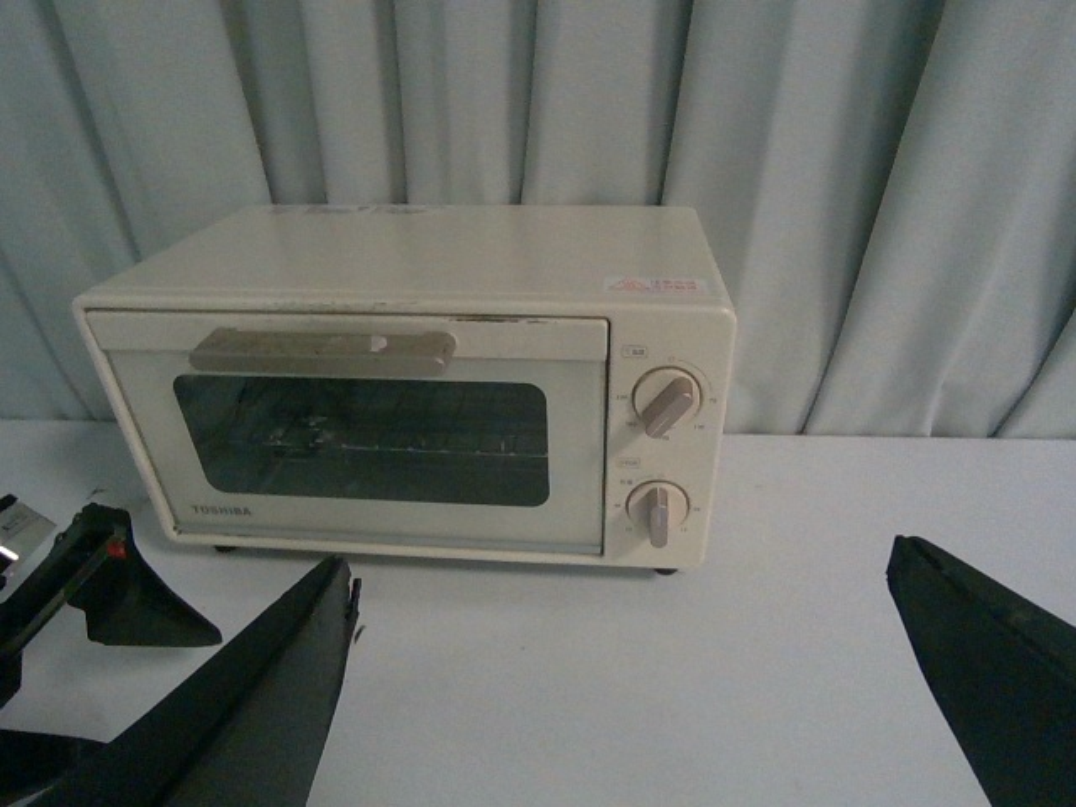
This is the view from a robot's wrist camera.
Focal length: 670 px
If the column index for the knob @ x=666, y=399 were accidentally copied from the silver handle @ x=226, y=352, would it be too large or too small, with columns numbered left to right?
too small
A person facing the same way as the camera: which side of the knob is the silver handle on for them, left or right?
left
